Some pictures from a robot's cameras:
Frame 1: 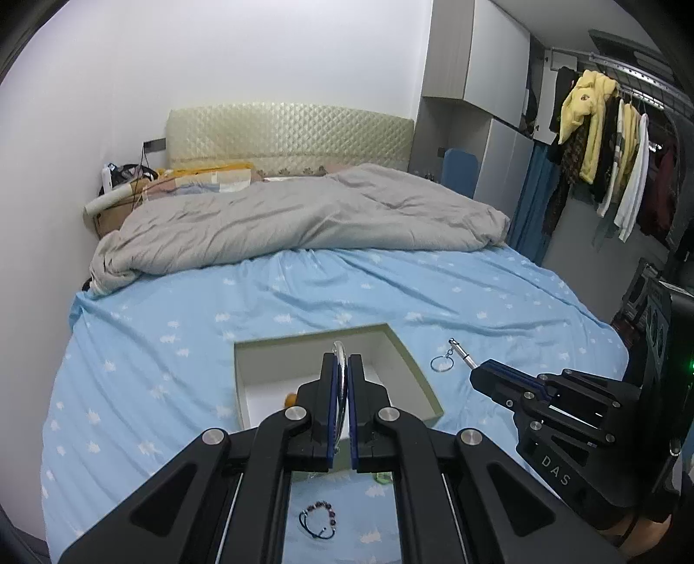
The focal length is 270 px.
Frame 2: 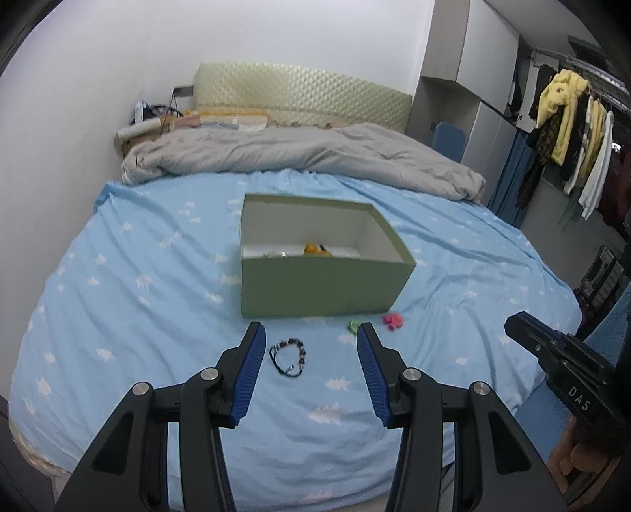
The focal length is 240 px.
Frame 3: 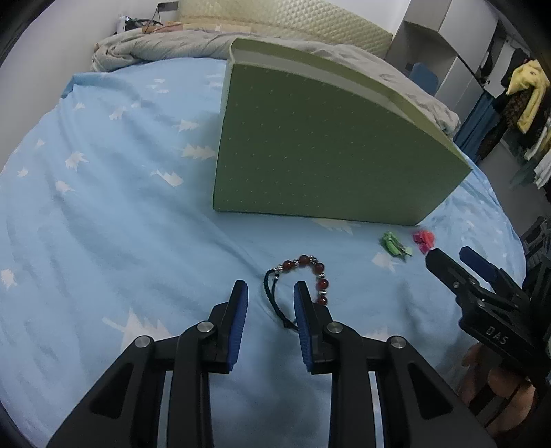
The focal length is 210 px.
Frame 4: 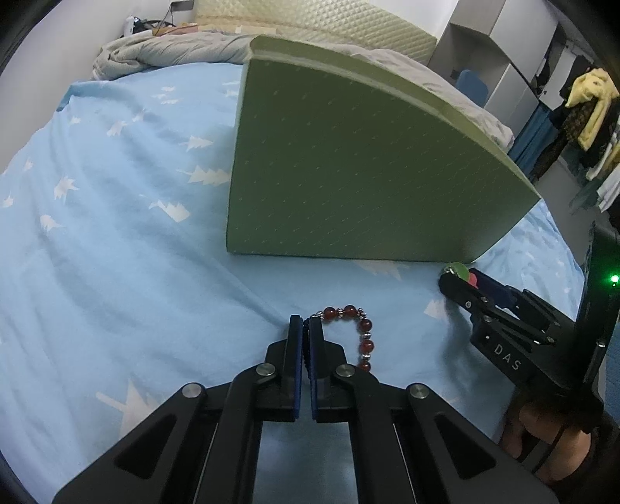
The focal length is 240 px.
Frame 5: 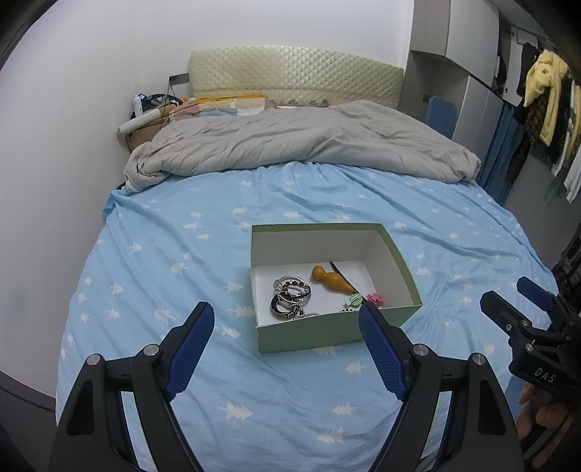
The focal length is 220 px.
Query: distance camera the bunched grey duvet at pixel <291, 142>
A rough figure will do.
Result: 72 cm
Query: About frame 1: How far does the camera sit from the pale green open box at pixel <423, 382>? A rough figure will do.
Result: 35 cm
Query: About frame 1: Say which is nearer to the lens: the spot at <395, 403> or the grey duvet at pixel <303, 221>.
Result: the spot at <395, 403>
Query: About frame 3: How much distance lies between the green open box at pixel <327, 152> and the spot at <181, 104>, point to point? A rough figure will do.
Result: 25 cm
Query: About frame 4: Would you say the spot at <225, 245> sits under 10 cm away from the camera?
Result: no
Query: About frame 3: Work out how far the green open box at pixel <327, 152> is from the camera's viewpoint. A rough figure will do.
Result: 13 cm
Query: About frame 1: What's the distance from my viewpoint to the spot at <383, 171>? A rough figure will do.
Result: 131 cm
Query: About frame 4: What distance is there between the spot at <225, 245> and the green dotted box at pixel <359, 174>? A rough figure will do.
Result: 9 cm
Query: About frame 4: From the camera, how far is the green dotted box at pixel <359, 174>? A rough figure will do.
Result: 10 cm
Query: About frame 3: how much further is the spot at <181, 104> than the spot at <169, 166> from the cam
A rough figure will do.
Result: 7 cm
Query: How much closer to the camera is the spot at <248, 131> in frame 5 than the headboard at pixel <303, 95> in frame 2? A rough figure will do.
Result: 62 cm
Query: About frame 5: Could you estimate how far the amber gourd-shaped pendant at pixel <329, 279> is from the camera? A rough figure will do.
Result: 41 cm
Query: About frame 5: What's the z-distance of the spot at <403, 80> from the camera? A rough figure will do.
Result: 139 cm
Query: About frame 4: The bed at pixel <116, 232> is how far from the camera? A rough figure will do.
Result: 12 cm
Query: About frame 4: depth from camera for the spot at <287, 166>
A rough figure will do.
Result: 9 cm
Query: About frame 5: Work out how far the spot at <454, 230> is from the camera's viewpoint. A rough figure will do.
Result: 58 cm
